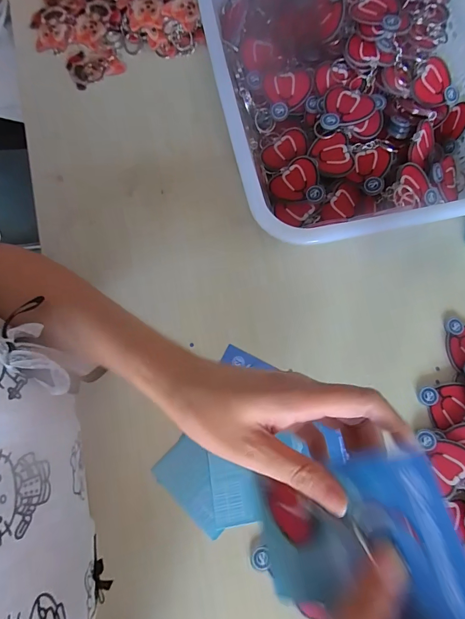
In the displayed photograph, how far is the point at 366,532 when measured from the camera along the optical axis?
185 millimetres

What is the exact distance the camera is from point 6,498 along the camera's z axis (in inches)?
8.12

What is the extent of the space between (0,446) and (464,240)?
1.416 feet

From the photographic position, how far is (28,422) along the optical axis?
228 millimetres

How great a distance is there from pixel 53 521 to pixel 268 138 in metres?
0.38

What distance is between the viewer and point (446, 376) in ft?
1.09

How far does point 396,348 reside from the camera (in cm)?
34.3

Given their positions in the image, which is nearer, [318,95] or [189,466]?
[189,466]

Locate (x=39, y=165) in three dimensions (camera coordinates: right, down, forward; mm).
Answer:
(-206, -157, 391)

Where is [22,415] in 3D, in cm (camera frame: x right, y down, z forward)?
(-12.5, 6.3, 22.6)

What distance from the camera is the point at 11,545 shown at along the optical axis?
0.20 m

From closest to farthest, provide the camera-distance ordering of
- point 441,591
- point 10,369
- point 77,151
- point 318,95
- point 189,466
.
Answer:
point 441,591 < point 10,369 < point 189,466 < point 318,95 < point 77,151

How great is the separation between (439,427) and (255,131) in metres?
0.35

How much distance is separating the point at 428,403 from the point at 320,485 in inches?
7.85

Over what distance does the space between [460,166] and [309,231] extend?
0.721ft

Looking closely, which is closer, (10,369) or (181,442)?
(10,369)

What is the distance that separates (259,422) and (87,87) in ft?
1.40

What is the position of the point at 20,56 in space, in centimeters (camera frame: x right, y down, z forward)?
(-25.0, -30.3, 42.8)

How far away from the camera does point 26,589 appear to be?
0.656 feet

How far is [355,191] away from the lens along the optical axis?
0.34 meters

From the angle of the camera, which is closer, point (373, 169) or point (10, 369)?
point (10, 369)

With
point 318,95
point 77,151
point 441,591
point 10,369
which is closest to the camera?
point 441,591

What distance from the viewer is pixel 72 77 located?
41.4cm
